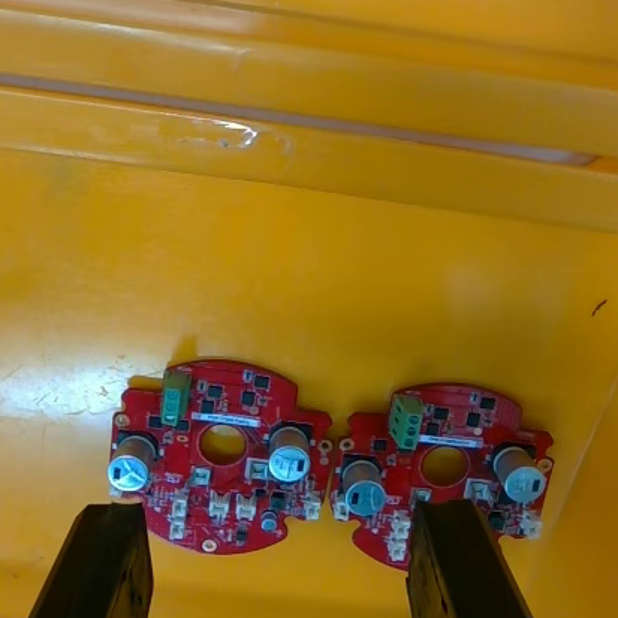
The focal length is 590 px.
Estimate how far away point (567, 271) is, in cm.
21.7
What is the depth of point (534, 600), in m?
0.274
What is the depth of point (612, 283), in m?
0.218
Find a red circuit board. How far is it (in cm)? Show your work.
Location: (476, 425)
Edge pixels: (331, 497), (551, 441)
Span in pixels = √((551 - 331)² + (497 - 441)²) = 227 px
True span ≈ 9.5 cm
Depth = focal length · true span / span in pixels = 590 · 9.5 / 227 = 24.7 cm
